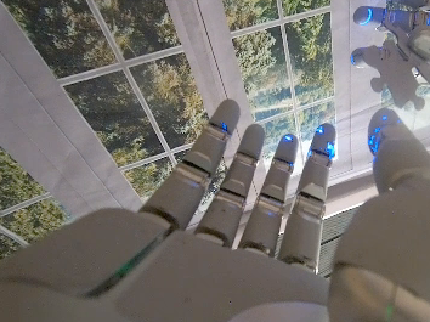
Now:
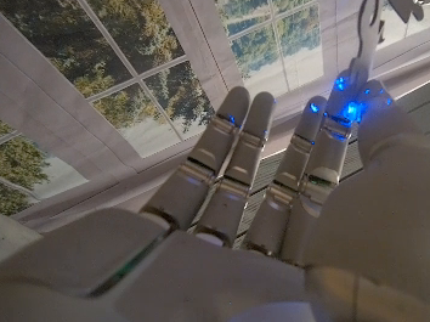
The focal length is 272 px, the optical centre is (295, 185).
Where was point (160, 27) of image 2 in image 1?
[197, 111]
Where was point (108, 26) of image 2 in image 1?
[153, 108]
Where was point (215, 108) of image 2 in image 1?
hidden
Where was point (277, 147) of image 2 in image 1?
hidden
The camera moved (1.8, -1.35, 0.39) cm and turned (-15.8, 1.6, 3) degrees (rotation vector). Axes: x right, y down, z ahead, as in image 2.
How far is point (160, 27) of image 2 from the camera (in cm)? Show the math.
In image 1: (197, 111)
Lens distortion: small, but non-square pixels can throw off triangulation
Depth ≈ 55.1 cm
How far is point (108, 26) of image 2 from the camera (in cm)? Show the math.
In image 1: (153, 108)
Lens distortion: small, but non-square pixels can throw off triangulation
Depth ≈ 51.2 cm
